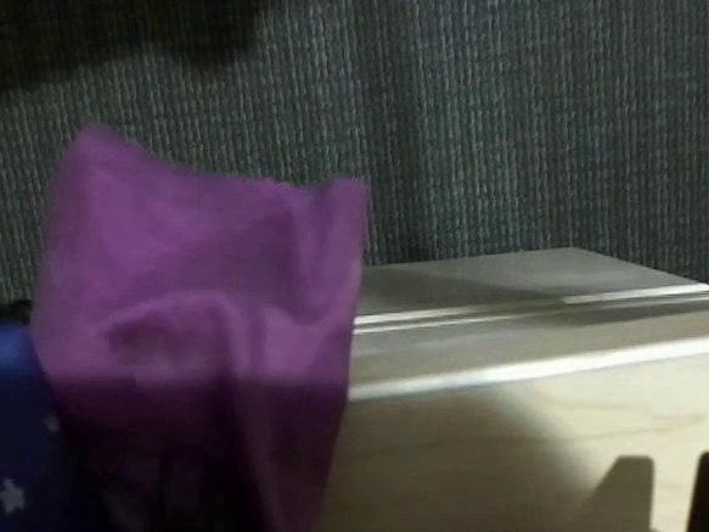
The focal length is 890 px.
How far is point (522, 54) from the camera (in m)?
0.874
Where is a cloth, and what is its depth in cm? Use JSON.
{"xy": [198, 281], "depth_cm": 16.6}
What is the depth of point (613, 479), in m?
0.178
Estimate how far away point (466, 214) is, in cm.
91.1
